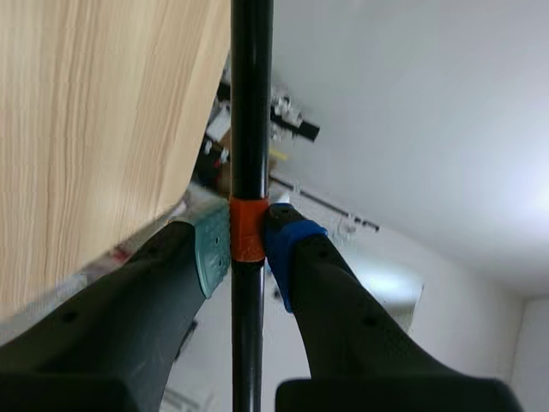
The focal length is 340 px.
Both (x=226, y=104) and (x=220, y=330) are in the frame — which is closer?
(x=226, y=104)

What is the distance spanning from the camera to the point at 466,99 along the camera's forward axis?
1.323m

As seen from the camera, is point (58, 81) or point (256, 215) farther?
point (58, 81)

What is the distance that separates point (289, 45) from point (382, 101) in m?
0.493

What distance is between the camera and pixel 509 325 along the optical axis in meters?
2.242

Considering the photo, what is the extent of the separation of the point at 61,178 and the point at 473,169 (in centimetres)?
173.5

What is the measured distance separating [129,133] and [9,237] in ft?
0.403

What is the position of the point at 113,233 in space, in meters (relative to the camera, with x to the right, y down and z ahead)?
(-0.174, 0.030, 0.350)

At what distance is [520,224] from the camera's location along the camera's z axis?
1.736 meters

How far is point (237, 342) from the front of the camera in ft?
0.446

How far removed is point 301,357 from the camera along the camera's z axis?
2182mm

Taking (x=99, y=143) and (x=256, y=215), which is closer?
(x=256, y=215)

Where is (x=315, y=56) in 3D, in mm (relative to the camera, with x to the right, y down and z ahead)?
(158, -663, 1498)

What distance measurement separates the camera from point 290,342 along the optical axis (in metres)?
2.208

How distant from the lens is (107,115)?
259 mm

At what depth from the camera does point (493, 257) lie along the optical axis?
6.860 ft

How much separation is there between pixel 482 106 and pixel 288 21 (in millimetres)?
860
